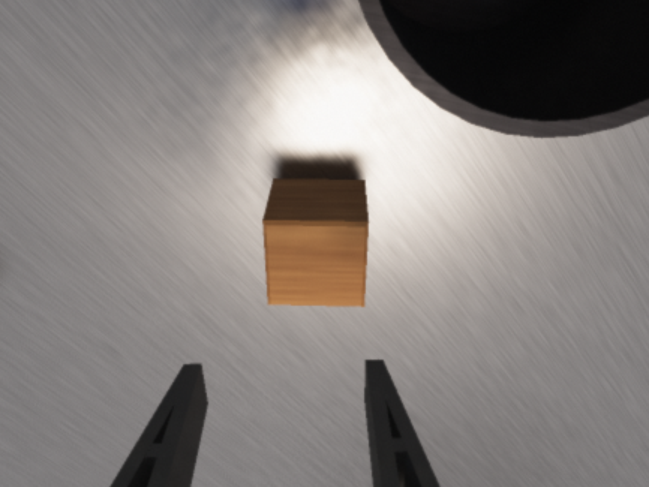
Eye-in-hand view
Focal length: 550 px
(1) i need the depth for the spot at pixel (523, 120)
[cm]
Solution: About 9.5 cm.
(2) is the camera less than 10 cm away from the block located at (317, 242)
Return a boolean.
Solution: False
(3) Tell me the distance from the viewpoint to the spot at pixel (645, 373). [cm]
Solution: About 24.0 cm.
(4) Which is nearer in depth, the spot at pixel (20, 236) or the spot at pixel (328, 197)?
Solution: The spot at pixel (328, 197).
(5) In this image, which is closer: the spot at pixel (381, 84) or the spot at pixel (429, 388)?
Solution: The spot at pixel (381, 84).
